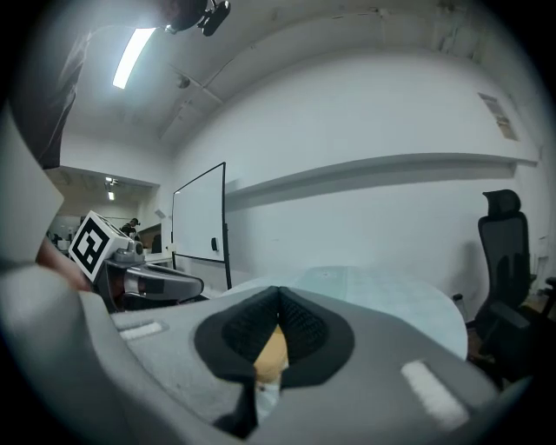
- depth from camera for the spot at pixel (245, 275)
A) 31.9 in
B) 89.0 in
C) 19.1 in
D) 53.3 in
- D
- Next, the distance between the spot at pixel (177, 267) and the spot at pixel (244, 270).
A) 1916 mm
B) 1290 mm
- A
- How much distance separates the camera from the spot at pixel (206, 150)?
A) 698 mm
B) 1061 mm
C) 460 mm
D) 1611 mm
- D
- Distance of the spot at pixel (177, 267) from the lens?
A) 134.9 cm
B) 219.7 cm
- B
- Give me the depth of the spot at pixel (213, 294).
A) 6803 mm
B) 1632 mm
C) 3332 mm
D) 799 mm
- B
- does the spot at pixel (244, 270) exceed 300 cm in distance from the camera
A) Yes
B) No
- B
